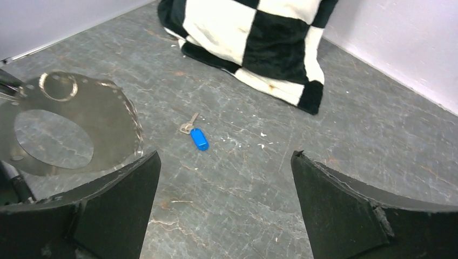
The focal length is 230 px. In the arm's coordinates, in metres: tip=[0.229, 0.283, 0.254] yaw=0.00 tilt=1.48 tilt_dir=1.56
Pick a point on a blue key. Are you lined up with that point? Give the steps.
Blue key: pixel (201, 142)
Spot straight below the gripper: (217, 230)
Offset right in the picture ≈ -0.032 m
Offset up in the picture ≈ 0.145 m
Picture right, in the arm's axes = (cos(yaw), sin(yaw)) = (cos(0.00), sin(0.00)) = (1.000, 0.000)
Picture up, in the arm's axes = (-sin(yaw), cos(yaw)) = (0.000, 1.000)
Move = offset right × picture right + offset up × picture up = -0.032 × (1.000, 0.000) + 0.145 × (0.000, 1.000) = (-0.032, 0.145) m
New position = tip + move = (0.229, 0.283) + (-0.032, 0.145) = (0.197, 0.428) m
Length of the move = √((-0.032)² + 0.145²) = 0.148 m
Lined up (within 0.02 m)? 0.148 ≥ 0.02, so no
